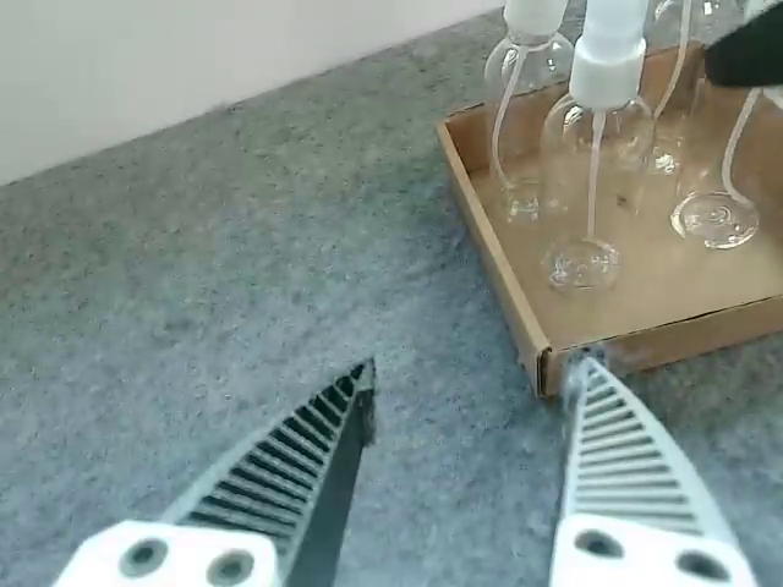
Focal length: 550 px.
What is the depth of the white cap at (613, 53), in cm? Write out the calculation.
Physical size ≈ 2.2 cm
Endpoints: (575, 47), (644, 58)
Apparent size = √((644 − 575)² + (58 − 47)²) = 70 px
Distance from the camera = focal length × physical size / apparent size = 550 × 2.2 / 70 = 17.3 cm
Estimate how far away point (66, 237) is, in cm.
37.1
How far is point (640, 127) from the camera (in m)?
0.201
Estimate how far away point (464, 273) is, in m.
0.288
